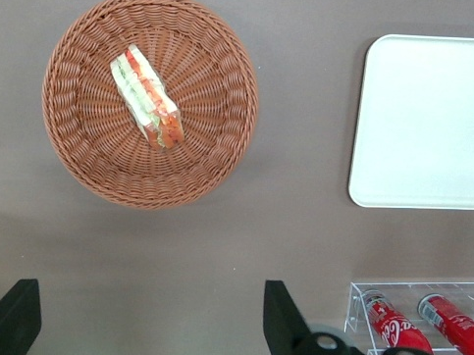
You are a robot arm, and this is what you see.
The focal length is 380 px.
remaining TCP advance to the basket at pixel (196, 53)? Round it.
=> Estimated 42 centimeters.
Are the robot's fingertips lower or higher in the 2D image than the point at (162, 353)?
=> In the 2D image, the robot's fingertips appear higher than the point at (162, 353).
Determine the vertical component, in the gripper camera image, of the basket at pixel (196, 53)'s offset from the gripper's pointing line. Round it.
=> 15 centimeters up in the wrist view.
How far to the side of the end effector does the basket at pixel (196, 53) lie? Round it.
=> Looks like 3 centimeters right.
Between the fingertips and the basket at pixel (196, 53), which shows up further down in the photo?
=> The fingertips are further down in the photo.
